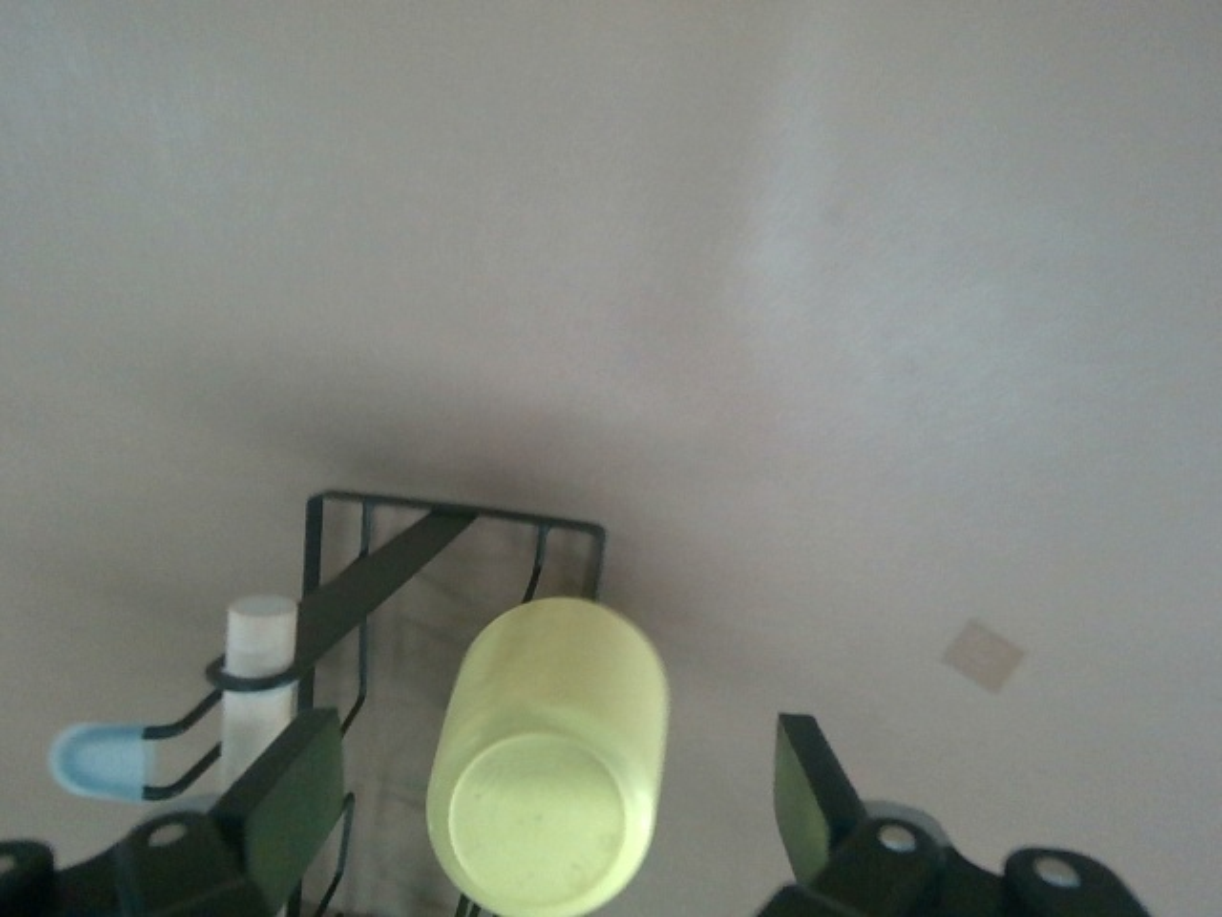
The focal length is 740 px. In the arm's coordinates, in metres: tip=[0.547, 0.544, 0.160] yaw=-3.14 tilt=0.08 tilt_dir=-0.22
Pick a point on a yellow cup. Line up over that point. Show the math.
Yellow cup: pixel (550, 755)
Going straight down, the gripper lands at: (599, 623)
Offset right in the image ≈ -0.008 m
Offset up in the image ≈ -0.017 m
Image right, in the arm's axes = (cos(yaw), sin(yaw)) = (cos(-3.14), sin(-3.14)) = (-1.000, -0.002)
Image up, in the arm's axes = (-sin(yaw), cos(yaw)) = (0.002, -1.000)
Move = offset right × image right + offset up × image up = -0.008 × (-1.000, -0.002) + (-0.017) × (0.002, -1.000) = (0.008, 0.017) m
Goal = tip + move = (0.547, 0.544) + (0.008, 0.017) = (0.555, 0.561) m
Distance to move = √(0.008² + 0.017²) = 0.019 m
Lined up already (within 0.02 m)? 0.019 < 0.02, so yes
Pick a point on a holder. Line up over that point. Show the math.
Holder: pixel (411, 554)
Going straight down, the gripper lands at: (599, 623)
Offset right in the image ≈ -0.075 m
Offset up in the image ≈ 0.013 m
Image right, in the arm's axes = (cos(yaw), sin(yaw)) = (cos(-3.14), sin(-3.14)) = (-1.000, -0.002)
Image up, in the arm's axes = (-sin(yaw), cos(yaw)) = (0.002, -1.000)
Move = offset right × image right + offset up × image up = -0.075 × (-1.000, -0.002) + 0.013 × (0.002, -1.000) = (0.075, -0.013) m
Goal = tip + move = (0.547, 0.544) + (0.075, -0.013) = (0.622, 0.531) m
Distance to move = √(0.075² + (-0.013)²) = 0.076 m
Lined up already (within 0.02 m)? 0.076 ≥ 0.02, so no
